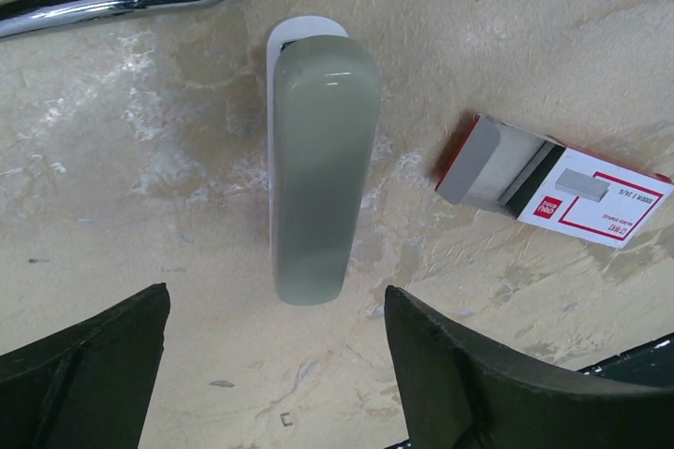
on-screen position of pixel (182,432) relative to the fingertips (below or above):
below
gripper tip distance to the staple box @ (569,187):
0.137 m
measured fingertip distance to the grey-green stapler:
0.054 m
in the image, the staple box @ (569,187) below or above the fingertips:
above
